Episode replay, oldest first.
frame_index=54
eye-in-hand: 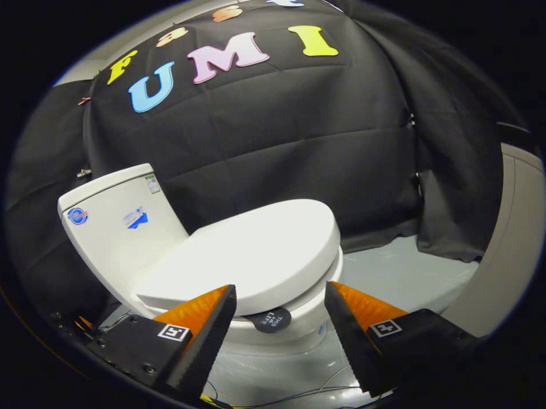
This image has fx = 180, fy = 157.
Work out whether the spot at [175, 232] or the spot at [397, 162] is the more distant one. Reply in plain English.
I think the spot at [397, 162].

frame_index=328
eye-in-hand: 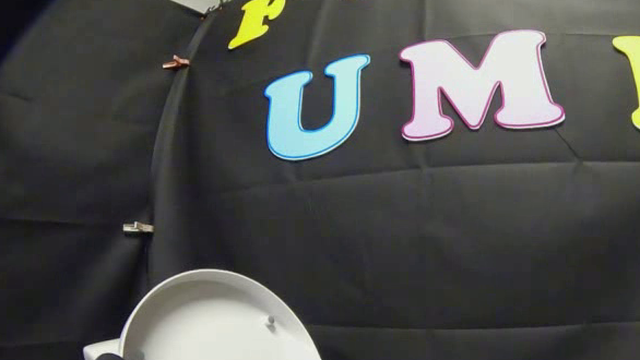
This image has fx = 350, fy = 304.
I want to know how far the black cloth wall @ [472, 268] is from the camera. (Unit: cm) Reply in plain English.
About 62.7 cm.

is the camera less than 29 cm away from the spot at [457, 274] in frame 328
No

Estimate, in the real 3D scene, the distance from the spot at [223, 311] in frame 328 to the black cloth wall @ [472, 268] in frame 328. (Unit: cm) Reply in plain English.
The distance is about 48.1 cm.

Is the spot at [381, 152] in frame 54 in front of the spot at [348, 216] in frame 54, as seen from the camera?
Yes

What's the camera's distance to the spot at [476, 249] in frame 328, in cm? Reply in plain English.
I'd say 63.1 cm.

